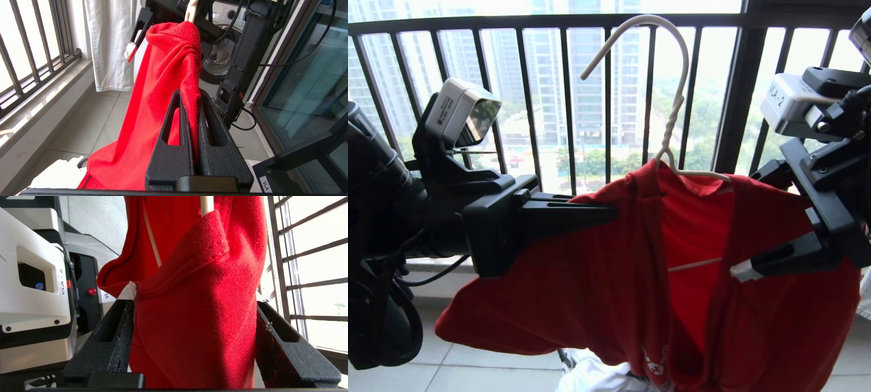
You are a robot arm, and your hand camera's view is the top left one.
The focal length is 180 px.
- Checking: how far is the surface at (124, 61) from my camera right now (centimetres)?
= 85.7
